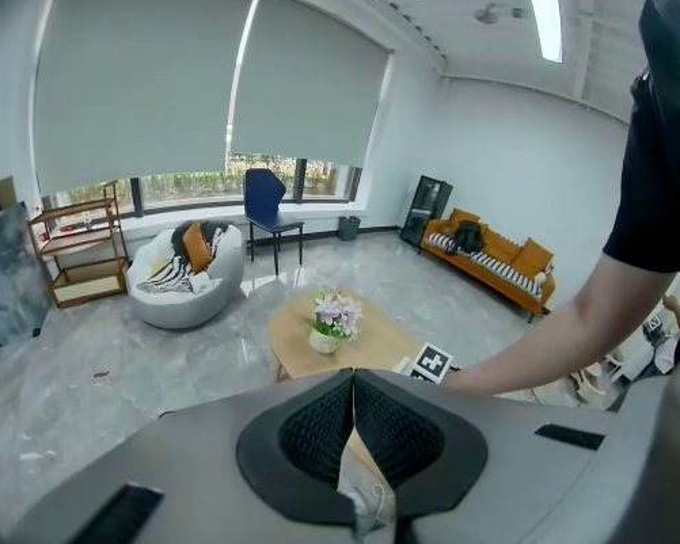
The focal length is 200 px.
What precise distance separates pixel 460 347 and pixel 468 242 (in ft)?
4.637

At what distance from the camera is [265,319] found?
4.464 ft

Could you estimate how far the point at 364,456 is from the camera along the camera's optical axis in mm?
415

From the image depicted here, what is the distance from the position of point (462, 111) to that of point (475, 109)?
21.6 cm

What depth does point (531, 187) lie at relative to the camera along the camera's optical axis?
194.3 cm

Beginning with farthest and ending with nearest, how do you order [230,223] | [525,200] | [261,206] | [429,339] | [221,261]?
[525,200] > [261,206] > [230,223] > [429,339] > [221,261]

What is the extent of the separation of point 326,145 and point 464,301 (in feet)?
7.865

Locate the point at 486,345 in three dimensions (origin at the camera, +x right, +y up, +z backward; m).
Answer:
(1.250, -0.635, -1.465)

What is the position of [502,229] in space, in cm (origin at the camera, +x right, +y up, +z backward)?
(228.4, 59.7, -237.6)

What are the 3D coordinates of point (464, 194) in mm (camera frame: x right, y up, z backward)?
(1877, 1178, -2683)

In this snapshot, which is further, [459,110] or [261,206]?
[459,110]

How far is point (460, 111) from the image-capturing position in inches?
92.36

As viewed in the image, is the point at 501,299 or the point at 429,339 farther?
the point at 501,299

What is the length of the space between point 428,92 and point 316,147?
2.068 meters

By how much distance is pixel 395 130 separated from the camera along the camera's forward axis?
247.0cm

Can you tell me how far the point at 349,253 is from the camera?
249.7cm

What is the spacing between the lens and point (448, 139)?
262.3 cm

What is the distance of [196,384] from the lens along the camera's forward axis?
0.868 metres

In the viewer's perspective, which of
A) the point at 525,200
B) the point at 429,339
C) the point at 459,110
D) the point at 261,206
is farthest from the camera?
the point at 459,110

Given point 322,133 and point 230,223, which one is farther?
point 322,133

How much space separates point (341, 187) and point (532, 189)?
2.693m

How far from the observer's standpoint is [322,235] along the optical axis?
271.1 cm

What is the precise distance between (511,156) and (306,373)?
337.7 cm
